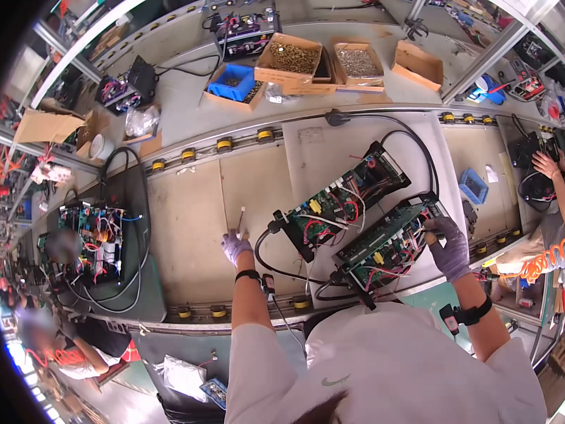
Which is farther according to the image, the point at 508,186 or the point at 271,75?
the point at 508,186

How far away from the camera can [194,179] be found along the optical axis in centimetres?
77.4

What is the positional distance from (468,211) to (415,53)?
2.468 ft

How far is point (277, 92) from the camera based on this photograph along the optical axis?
2.153 feet

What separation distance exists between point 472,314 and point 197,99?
101.7 centimetres

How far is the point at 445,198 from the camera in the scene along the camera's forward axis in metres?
0.589

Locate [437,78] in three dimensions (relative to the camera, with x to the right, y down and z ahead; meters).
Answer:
(0.629, -0.575, 0.612)

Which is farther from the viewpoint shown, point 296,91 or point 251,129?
point 251,129

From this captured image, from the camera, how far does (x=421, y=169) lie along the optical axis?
0.617m

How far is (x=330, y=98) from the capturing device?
657mm

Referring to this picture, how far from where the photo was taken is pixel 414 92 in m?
0.627

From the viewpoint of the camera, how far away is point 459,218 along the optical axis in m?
0.584

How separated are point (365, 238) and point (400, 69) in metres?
0.659

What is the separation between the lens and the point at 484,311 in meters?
0.237

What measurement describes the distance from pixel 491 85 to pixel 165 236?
5.404ft

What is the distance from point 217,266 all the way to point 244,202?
243 mm

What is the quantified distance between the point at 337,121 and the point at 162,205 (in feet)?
2.376

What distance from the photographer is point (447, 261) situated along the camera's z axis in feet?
1.003

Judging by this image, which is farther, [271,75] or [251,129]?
[251,129]

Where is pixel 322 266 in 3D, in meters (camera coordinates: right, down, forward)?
(0.115, 0.162, 0.625)

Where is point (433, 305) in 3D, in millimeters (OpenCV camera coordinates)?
(1145, 743, 1267)
